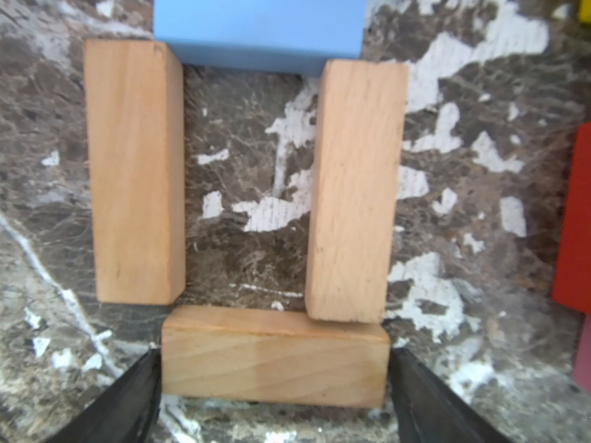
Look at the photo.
Prompt: Tell the distance of the fingers tips to the light blue bar.
Response: 10.5cm.

Prompt: How far from the tips of my gripper is the tan wooden brick?
Response: 1.1cm.

